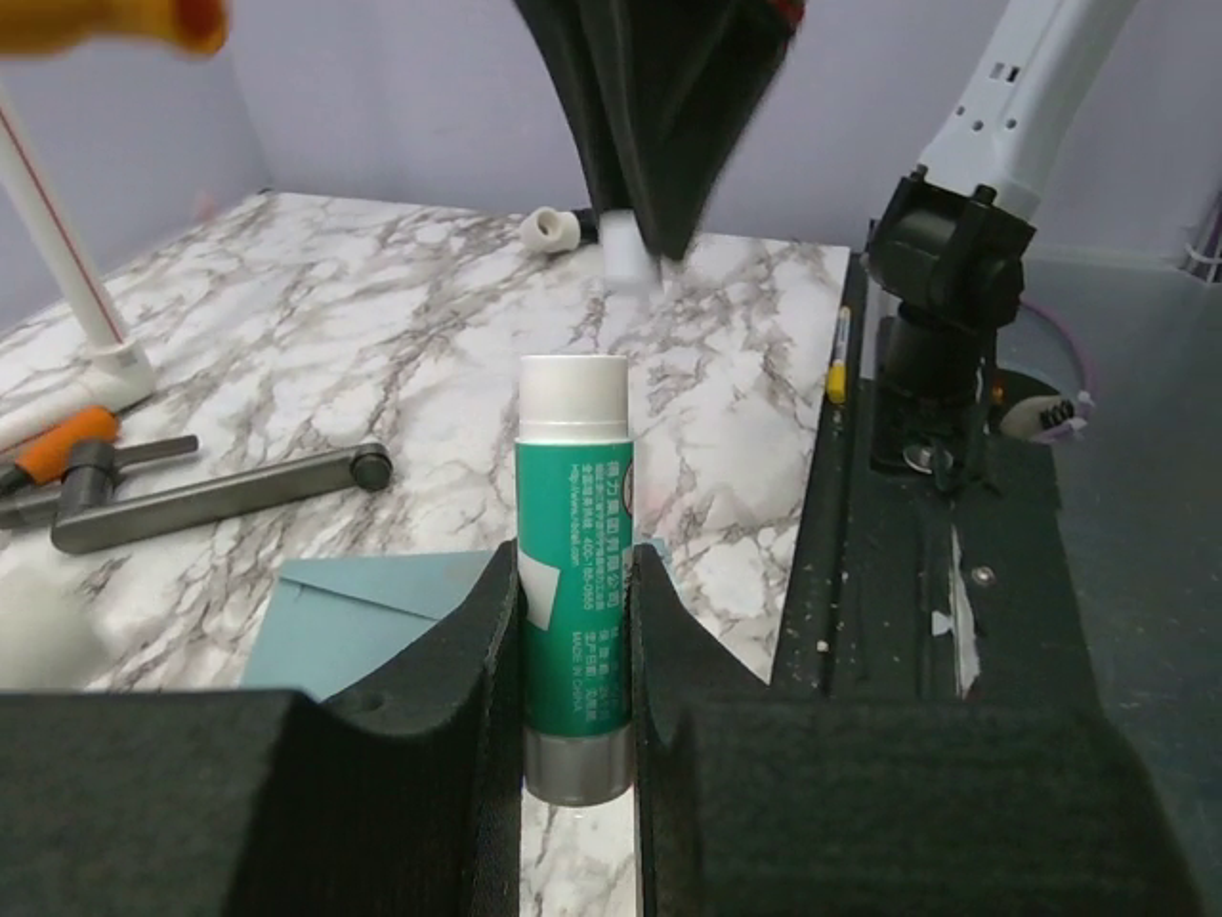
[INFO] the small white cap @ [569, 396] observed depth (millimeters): 115
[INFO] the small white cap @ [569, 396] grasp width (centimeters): 1.7
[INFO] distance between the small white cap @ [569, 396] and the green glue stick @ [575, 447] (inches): 0.3
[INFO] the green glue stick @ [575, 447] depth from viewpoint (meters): 0.114
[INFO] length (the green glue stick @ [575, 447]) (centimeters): 7.2
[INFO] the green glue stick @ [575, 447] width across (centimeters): 1.7
